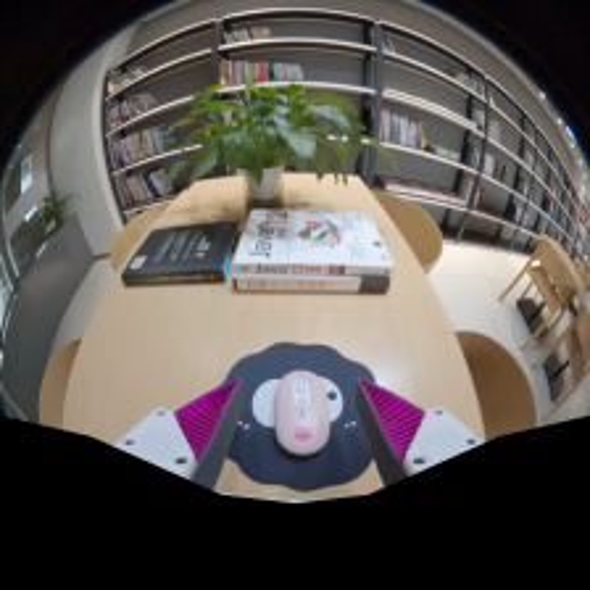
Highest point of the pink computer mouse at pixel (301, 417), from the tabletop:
0.040 meters
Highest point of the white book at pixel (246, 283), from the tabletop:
0.024 meters
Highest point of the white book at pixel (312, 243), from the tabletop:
0.055 meters
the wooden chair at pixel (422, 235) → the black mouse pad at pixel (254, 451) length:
0.737 meters
